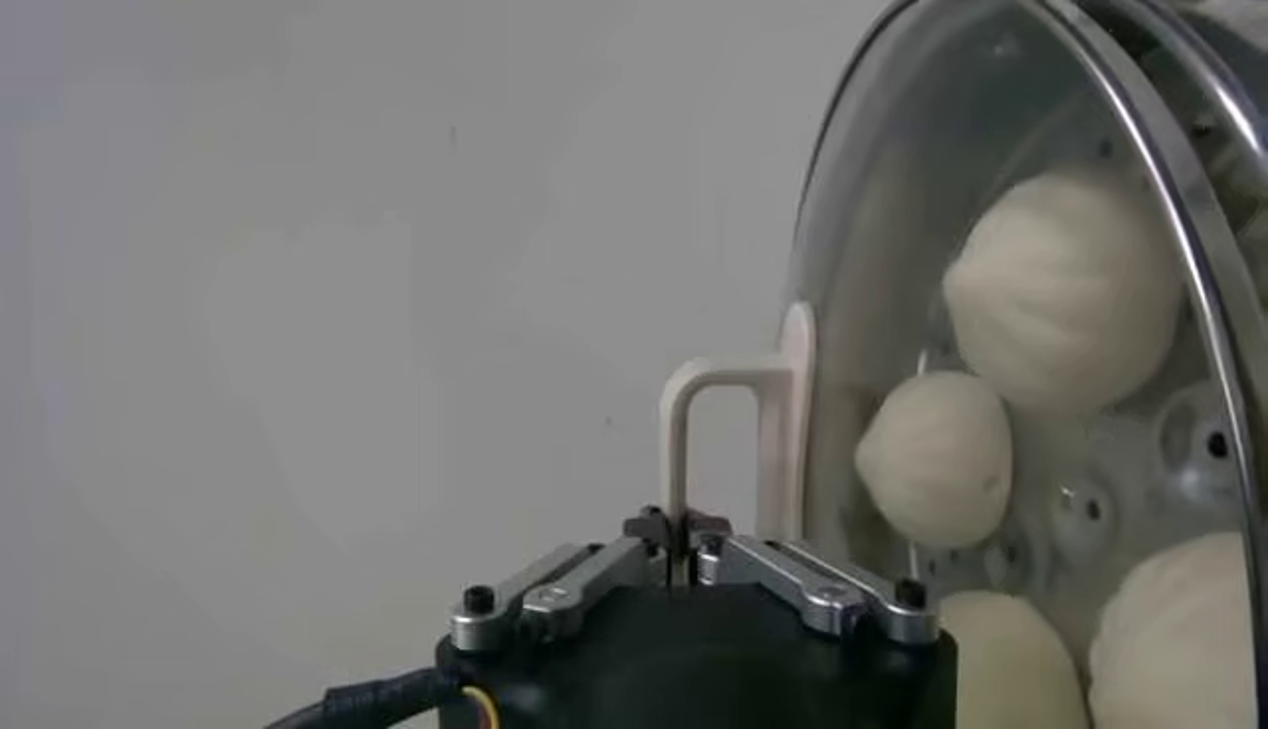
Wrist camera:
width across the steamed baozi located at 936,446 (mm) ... 62
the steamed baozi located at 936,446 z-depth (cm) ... 26.4
